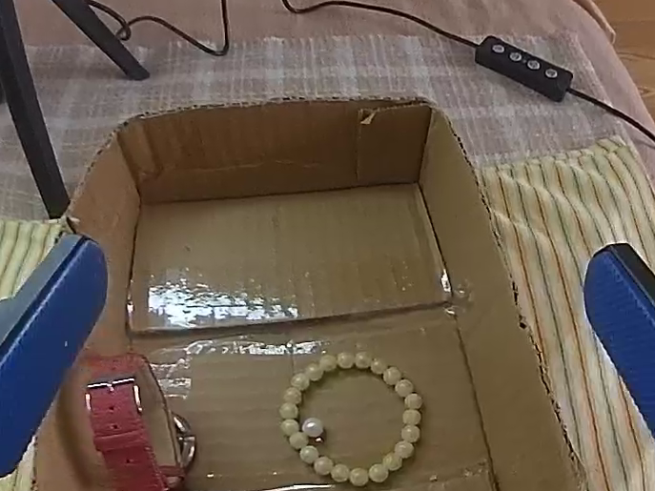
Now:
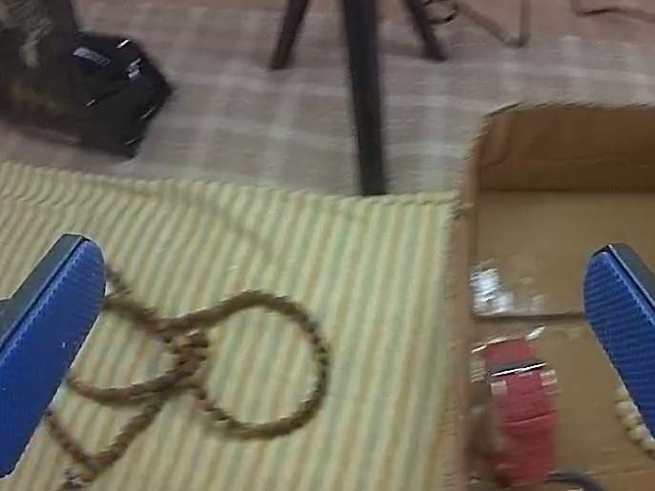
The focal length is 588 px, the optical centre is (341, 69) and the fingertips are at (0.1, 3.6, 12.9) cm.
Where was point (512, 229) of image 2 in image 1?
[179, 241]
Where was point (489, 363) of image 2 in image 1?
[93, 377]
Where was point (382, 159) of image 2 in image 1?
[62, 183]
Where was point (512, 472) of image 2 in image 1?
out of view
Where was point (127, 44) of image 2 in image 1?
out of view
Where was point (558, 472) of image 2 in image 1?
out of view
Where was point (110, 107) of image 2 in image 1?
out of view
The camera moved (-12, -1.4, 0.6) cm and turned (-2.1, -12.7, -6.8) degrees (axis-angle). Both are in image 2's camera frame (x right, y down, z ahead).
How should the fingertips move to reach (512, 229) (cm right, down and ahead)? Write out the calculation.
Same point in image 1: (179, 241)
Lens distortion: too large to triangulate
Depth ≈ 29.5 cm
Right of the camera ≈ 9.1 cm
Down from the camera ≈ 8.5 cm
Offset = (right, down, depth) − fingertips = (9.1, 8.5, 29.5) − (0.1, 3.6, 12.9) = (9.0, 4.9, 16.6) cm
Between the fingers? no
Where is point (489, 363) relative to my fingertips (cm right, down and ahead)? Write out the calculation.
Same point in image 1: (93, 377)
Lens distortion: too large to triangulate
Depth ≈ 20.0 cm
Right of the camera ≈ 5.7 cm
Down from the camera ≈ 11.3 cm
Offset = (right, down, depth) − fingertips = (5.7, 11.3, 20.0) − (0.1, 3.6, 12.9) = (5.6, 7.7, 7.1) cm
Between the fingers? no
